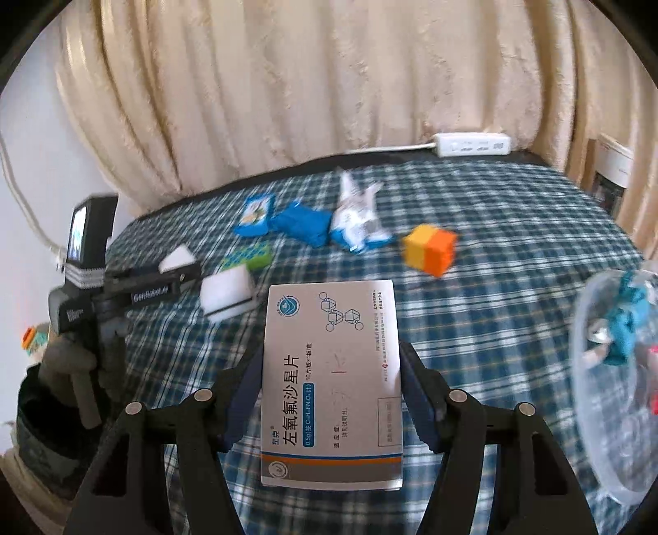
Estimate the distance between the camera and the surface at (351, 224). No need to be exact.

24 cm.

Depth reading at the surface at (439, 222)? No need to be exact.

28 cm.

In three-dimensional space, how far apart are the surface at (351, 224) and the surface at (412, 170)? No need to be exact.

25 cm.

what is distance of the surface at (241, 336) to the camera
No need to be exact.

22 cm.

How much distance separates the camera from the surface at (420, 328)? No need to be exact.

19 cm.

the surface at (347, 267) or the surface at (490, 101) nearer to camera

The surface at (347, 267).

